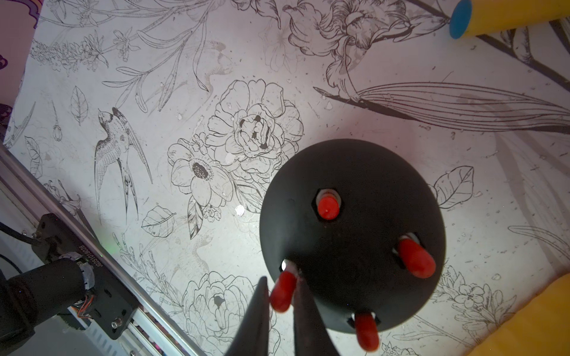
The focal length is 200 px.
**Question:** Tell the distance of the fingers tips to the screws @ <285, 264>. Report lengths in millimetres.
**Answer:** 11 millimetres from the fingertips.

